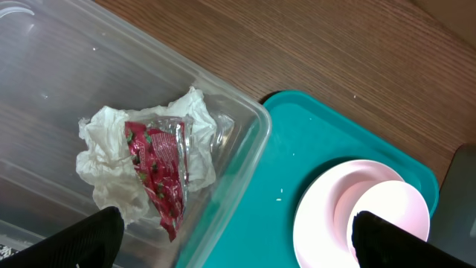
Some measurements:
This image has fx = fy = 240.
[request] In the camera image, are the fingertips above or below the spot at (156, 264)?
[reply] above
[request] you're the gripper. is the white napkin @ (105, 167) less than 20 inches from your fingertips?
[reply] yes
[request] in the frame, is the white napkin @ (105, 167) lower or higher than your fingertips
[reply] higher
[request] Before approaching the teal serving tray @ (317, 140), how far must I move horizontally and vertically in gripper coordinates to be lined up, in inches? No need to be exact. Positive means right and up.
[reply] +4, -3
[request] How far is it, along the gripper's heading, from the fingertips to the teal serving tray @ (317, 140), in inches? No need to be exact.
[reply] 9
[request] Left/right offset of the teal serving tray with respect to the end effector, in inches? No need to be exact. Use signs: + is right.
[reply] +4
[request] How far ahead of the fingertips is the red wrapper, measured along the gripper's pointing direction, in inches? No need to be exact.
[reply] 6
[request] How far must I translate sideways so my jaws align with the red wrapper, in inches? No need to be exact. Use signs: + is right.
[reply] -3
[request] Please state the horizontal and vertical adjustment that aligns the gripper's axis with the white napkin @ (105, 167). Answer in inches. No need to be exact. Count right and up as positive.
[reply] -5, -3
